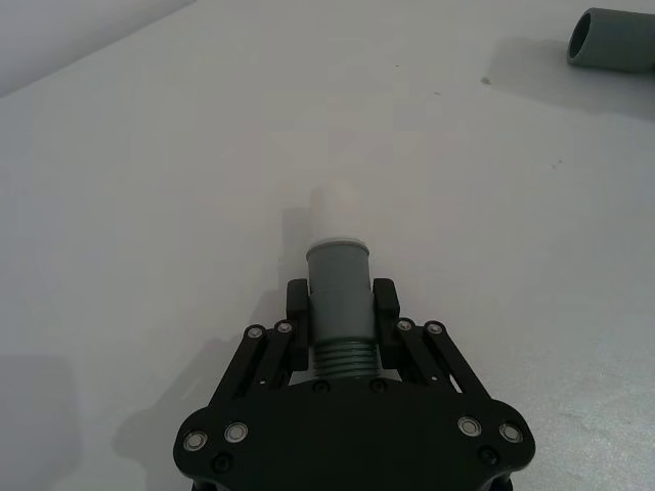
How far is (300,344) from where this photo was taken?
0.135 metres

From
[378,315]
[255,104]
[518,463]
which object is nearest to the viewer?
[518,463]

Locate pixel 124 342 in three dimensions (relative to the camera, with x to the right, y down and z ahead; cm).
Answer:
(-7.7, 3.6, 15.2)

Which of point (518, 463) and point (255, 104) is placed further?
point (255, 104)

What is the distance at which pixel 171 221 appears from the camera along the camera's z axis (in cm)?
17.5

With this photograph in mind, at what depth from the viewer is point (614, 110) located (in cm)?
22.6

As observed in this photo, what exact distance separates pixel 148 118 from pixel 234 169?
0.193ft

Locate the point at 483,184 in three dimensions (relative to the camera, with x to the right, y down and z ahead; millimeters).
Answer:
(73, -29, 187)

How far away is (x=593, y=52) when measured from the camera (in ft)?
0.739

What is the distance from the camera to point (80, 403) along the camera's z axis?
0.141 meters

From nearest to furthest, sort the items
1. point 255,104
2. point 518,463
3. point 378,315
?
1. point 518,463
2. point 378,315
3. point 255,104

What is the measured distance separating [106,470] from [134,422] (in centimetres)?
1.6

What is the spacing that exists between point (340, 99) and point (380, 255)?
9.0 cm

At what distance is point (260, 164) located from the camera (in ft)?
0.631

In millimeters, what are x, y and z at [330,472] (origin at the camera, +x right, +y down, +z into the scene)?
(1, 47, 84)

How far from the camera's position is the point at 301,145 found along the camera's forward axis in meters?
0.195

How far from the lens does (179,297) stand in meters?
0.161

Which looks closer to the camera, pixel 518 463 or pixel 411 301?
pixel 518 463

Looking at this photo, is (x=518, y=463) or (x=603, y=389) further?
(x=603, y=389)

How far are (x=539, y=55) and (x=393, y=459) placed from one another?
0.251 m

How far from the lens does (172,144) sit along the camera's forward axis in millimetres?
196

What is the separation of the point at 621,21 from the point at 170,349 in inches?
10.93

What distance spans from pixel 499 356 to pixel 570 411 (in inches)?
1.26
